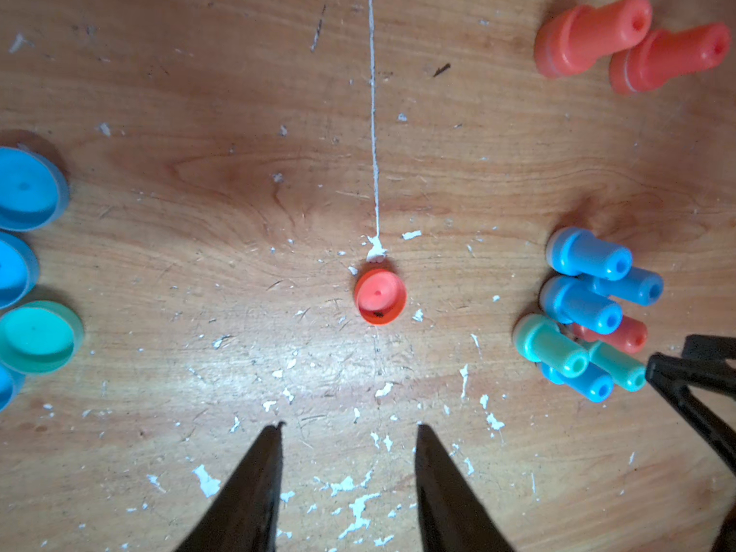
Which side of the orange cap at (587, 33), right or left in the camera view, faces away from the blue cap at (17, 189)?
right
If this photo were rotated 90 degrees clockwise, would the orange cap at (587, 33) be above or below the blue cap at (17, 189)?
below
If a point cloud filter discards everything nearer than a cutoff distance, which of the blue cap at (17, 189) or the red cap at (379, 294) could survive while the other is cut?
the red cap
